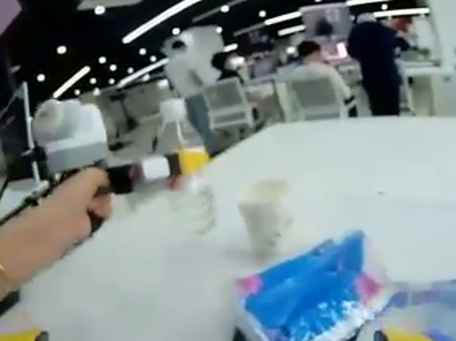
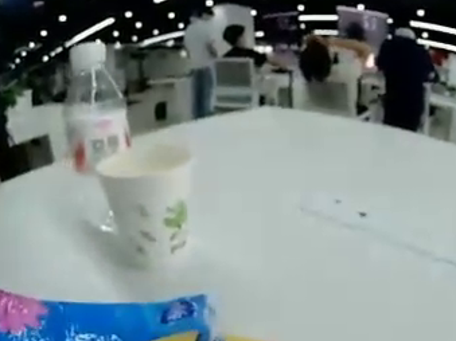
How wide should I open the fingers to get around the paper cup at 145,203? 5.6 centimetres.
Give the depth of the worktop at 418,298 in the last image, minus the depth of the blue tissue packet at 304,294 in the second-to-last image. -5.7 centimetres.
